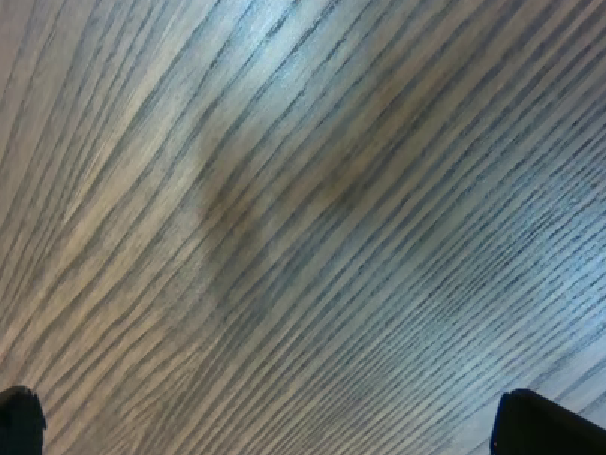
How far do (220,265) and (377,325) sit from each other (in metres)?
0.059

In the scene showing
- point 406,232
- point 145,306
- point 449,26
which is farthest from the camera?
point 145,306

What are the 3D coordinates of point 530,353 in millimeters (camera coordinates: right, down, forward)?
(76, 42, 167)

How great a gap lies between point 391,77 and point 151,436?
0.566 ft

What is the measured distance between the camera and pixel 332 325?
0.566 ft

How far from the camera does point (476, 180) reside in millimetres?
149

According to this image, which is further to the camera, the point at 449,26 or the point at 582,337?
the point at 582,337

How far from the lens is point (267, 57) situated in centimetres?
14.4

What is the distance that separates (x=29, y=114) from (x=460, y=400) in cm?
18.1

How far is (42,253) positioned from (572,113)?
18.3 centimetres

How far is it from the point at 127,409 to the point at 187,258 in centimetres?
8.0

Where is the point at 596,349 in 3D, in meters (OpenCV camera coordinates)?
(0.095, 0.040, 0.163)

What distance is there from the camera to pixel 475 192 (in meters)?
0.150

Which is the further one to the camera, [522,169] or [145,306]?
[145,306]

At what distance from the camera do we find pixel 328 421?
0.188m

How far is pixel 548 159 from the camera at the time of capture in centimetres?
14.4

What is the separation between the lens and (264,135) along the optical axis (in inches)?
5.98

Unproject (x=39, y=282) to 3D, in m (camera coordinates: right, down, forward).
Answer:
(-0.104, 0.021, 0.183)

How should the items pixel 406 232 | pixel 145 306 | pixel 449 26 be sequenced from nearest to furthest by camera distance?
pixel 449 26 < pixel 406 232 < pixel 145 306

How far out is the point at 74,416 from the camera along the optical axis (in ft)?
0.675

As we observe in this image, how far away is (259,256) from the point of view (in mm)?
167

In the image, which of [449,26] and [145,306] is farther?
[145,306]

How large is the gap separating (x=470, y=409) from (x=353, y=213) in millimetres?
85
